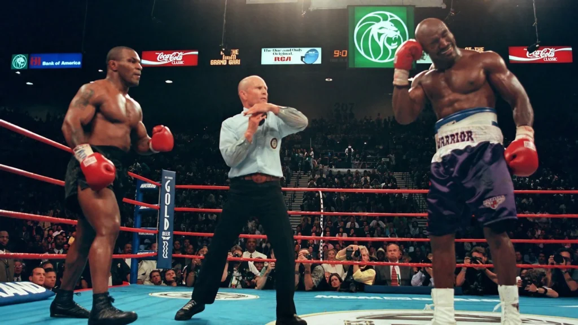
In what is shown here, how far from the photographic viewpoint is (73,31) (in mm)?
11664

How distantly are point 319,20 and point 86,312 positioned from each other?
32.2ft

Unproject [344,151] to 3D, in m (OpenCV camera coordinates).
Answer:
(1.71, -0.34, 12.59)

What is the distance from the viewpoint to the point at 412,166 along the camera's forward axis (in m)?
11.3

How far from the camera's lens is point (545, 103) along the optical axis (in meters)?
12.8

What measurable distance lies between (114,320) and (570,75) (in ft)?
44.3

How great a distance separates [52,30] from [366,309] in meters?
12.5

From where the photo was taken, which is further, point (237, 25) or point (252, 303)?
point (237, 25)

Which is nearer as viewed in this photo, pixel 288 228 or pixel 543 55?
pixel 288 228

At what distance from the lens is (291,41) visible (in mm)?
11023

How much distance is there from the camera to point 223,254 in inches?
82.7

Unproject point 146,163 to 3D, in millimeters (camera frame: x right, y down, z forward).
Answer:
(-3934, 39, 11305)

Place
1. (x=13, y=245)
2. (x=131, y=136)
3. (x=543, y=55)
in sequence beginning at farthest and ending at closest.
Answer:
(x=543, y=55) > (x=13, y=245) > (x=131, y=136)

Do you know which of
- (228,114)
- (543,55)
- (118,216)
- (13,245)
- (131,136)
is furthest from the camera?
(228,114)

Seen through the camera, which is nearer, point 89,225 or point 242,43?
point 89,225

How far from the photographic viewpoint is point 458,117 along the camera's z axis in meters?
1.76

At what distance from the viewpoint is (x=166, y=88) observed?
1357 cm

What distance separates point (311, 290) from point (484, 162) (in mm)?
2560

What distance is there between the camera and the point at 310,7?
7.46 metres

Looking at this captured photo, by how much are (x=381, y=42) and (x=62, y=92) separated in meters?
11.1

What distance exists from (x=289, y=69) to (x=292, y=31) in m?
1.00

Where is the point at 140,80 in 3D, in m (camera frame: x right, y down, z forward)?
(-4.68, -2.58, 12.94)

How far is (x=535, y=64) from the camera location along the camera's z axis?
11.2 meters
